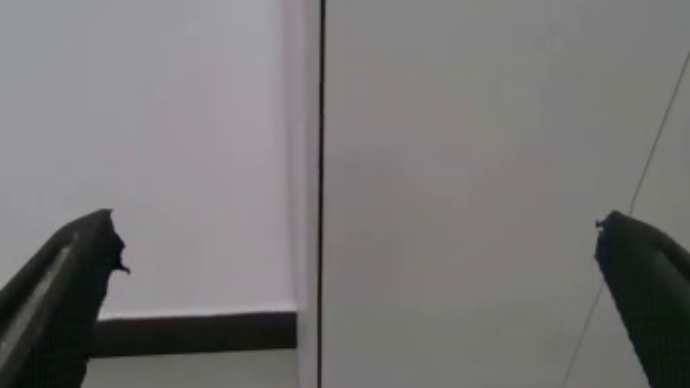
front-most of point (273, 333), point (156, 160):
point (156, 160)
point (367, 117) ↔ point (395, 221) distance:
8.3 centimetres
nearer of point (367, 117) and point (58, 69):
point (367, 117)
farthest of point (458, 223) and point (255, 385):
point (255, 385)
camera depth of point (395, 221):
43.6 centimetres
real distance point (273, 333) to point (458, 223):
41.1 centimetres
